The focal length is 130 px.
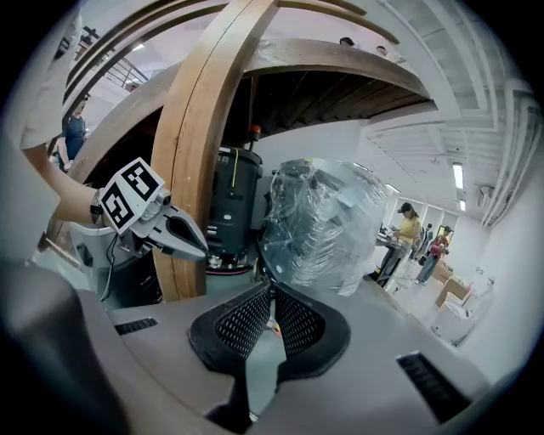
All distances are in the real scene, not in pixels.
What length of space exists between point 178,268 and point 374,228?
3.168 ft

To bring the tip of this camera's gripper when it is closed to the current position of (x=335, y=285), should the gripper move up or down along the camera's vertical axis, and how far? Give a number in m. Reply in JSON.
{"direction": "down", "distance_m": 0.352}

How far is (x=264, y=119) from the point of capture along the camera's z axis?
1094 millimetres

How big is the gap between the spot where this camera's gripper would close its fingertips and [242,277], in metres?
1.151

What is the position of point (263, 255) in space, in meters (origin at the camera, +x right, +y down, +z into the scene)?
(-0.078, 0.279, 0.957)

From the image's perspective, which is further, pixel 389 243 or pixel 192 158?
pixel 389 243

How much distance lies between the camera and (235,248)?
3.420ft

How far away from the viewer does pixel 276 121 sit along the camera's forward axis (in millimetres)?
1263

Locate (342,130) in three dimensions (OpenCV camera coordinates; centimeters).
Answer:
(109.2, -140.8, 165.3)

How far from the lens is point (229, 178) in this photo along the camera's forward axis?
853 millimetres

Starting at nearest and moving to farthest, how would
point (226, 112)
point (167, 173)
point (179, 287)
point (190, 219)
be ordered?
point (190, 219) → point (167, 173) → point (226, 112) → point (179, 287)

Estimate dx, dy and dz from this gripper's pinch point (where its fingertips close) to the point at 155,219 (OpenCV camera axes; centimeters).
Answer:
(-18.5, -5.2, 5.8)

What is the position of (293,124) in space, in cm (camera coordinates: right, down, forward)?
(27.5, -127.9, 149.2)

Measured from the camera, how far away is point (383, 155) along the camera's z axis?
2.739 m

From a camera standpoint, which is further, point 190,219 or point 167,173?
point 167,173

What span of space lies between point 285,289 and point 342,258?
2.142ft

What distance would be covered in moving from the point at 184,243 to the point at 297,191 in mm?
533

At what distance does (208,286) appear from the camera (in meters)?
0.892

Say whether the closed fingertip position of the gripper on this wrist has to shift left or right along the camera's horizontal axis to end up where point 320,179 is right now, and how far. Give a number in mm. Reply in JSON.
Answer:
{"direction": "right", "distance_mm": 213}

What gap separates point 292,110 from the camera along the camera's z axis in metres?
1.038

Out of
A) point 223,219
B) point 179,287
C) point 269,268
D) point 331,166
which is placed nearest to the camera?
point 179,287

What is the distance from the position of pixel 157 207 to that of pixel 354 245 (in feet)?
2.588

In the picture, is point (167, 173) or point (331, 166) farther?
point (331, 166)

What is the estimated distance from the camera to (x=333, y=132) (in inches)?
64.30

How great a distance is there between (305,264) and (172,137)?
70.8 cm

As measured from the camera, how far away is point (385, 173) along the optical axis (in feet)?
11.276

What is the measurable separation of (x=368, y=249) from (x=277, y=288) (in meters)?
0.845
